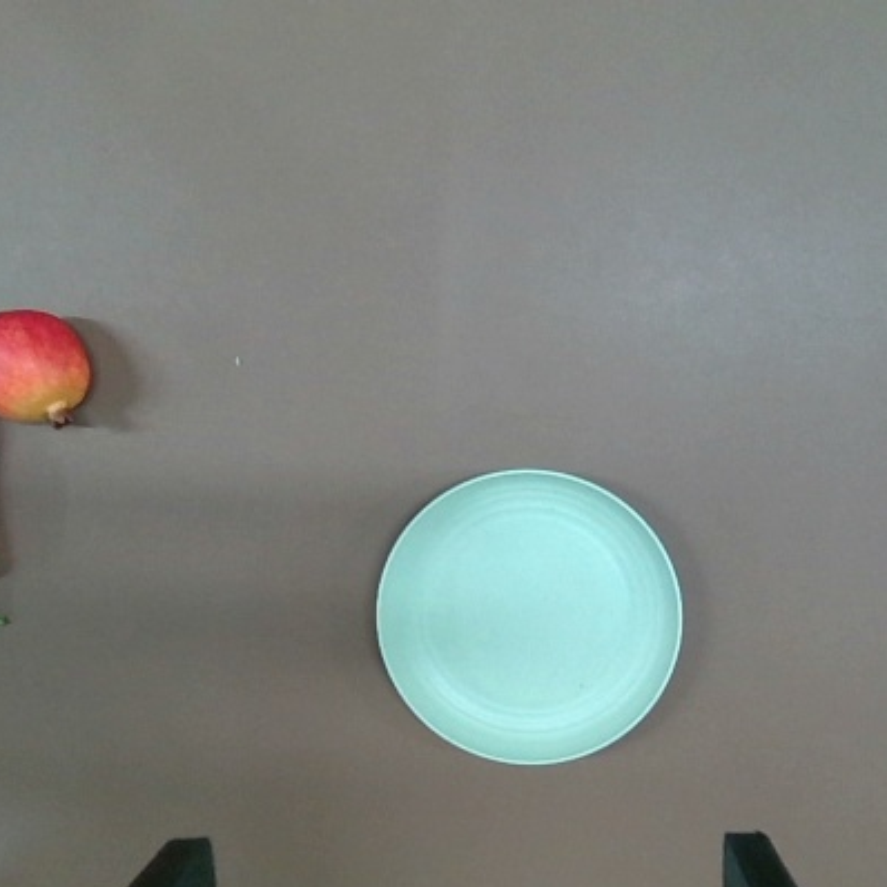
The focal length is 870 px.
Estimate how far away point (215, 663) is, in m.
0.68
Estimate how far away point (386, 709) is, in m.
0.68
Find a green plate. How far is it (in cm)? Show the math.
Position in the image: (529, 591)
Edge pixels: (377, 617), (680, 617)
Size in pixels = 680 - 377 = 303 px
Real size ~ 22.4 cm
Distance from the camera = focal length * real size / size in pixels = 870 * 22.4 / 303 = 64.3 cm
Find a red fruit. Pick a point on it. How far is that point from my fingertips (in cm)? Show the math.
Where the fingertips would meet: at (469, 852), depth ~ 16.4 cm
Red fruit: at (23, 357), depth ~ 58.8 cm
Ahead = object depth - fingertip depth = 58.8 - 16.4 = 42.4 cm
Right of the fingertips ~ -33.5 cm
Down from the fingertips ~ -18.4 cm
Total distance = sqrt(ahead**2 + right**2 + down**2) = sqrt(42.4**2 + (-33.5)**2 + (-18.4)**2) = 57.1 cm
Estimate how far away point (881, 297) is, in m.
0.60
